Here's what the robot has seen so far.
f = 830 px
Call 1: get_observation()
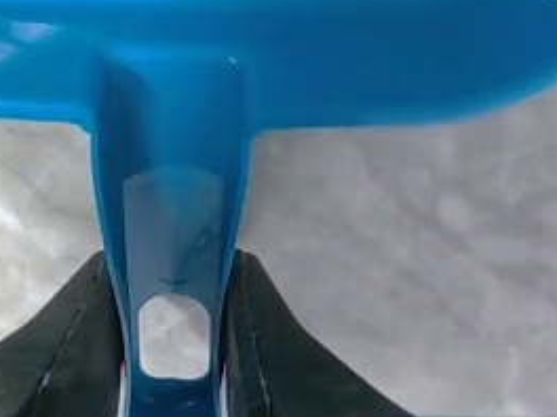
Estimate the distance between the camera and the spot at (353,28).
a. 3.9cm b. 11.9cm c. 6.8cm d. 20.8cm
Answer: b. 11.9cm
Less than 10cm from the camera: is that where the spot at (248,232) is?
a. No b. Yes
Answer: a. No
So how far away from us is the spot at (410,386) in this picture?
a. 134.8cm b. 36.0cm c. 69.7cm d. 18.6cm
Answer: d. 18.6cm
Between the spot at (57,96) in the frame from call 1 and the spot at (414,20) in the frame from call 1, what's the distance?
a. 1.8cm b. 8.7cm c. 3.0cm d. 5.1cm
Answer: d. 5.1cm
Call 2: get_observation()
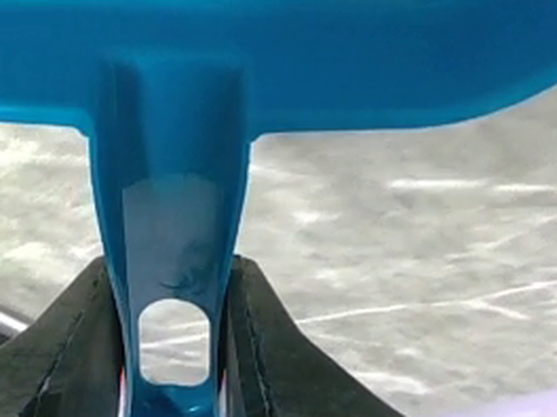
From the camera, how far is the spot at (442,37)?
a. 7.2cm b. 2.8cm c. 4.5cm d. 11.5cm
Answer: d. 11.5cm
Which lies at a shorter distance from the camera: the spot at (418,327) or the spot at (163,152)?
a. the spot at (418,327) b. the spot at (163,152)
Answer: b. the spot at (163,152)
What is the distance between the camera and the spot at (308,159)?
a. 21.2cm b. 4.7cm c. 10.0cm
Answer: a. 21.2cm
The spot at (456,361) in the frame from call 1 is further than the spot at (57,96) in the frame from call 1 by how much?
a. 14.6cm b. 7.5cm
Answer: b. 7.5cm
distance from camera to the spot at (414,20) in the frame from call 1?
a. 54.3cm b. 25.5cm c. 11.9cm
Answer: c. 11.9cm
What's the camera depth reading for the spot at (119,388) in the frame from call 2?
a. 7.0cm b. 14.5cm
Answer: b. 14.5cm
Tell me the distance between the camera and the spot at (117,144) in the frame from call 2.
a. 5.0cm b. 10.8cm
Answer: b. 10.8cm
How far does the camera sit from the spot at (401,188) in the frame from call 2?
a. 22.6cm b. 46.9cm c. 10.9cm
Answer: a. 22.6cm
